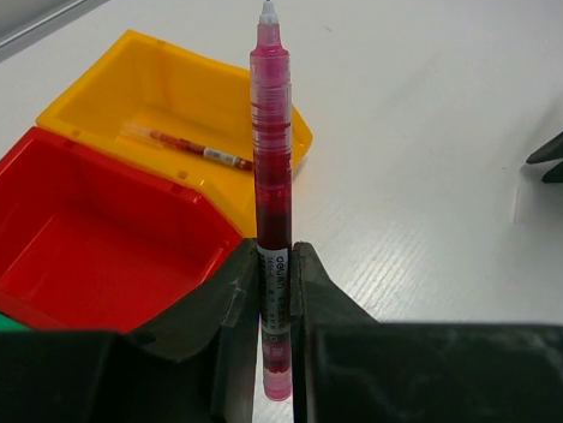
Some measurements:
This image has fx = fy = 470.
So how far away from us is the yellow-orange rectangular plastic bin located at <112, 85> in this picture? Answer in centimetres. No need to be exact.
39
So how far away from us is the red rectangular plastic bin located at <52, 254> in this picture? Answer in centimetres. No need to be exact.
37
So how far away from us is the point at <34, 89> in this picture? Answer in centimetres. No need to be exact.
46
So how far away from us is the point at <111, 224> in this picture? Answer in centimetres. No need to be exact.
38
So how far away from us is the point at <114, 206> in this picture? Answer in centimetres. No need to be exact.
36
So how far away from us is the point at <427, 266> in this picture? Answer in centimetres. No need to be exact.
39
